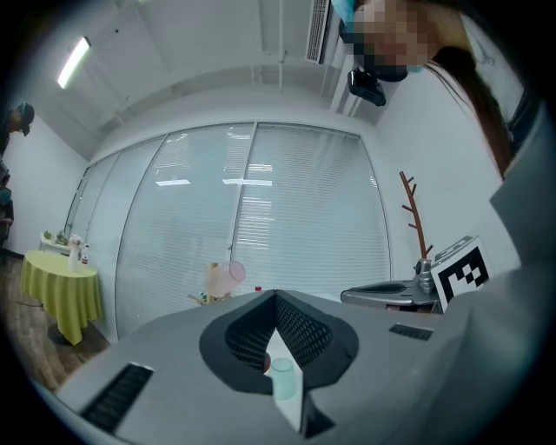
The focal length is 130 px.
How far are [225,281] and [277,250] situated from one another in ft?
1.623

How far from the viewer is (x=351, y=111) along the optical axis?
1.086m

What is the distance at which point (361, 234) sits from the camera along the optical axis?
0.790 m

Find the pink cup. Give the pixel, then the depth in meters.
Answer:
[224,278], 0.275 meters

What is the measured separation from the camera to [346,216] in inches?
32.41

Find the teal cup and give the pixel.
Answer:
(281, 375)

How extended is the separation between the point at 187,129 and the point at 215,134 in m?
0.389

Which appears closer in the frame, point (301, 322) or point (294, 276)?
point (301, 322)

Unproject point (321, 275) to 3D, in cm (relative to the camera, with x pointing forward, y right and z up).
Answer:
(71.3, 25.6, -31.1)

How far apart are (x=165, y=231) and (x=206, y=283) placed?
2.508ft

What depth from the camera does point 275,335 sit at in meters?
0.477

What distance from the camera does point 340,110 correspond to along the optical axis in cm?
111.8

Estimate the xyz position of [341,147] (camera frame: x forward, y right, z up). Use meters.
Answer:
(1.013, 0.573, 0.676)

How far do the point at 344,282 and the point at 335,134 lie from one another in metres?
1.283

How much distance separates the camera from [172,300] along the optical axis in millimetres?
628

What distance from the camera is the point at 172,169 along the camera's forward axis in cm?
90.2

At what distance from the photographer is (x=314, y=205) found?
0.840m

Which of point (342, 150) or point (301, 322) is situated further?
point (342, 150)

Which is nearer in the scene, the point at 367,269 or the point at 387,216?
the point at 367,269
